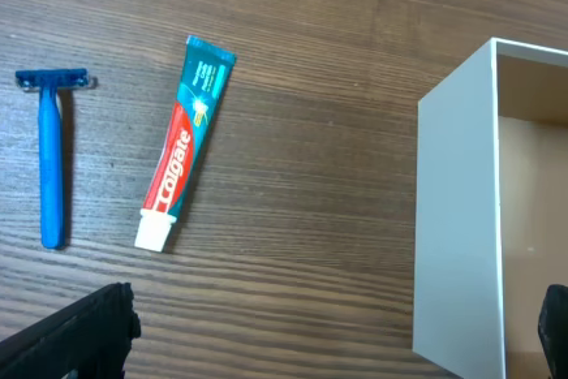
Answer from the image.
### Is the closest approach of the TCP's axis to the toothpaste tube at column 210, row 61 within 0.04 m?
No.

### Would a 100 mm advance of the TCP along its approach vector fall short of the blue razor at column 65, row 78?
Yes.

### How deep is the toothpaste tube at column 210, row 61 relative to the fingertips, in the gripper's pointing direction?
~219 mm.

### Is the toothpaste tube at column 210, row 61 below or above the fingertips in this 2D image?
Above.

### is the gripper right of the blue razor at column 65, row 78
Yes.

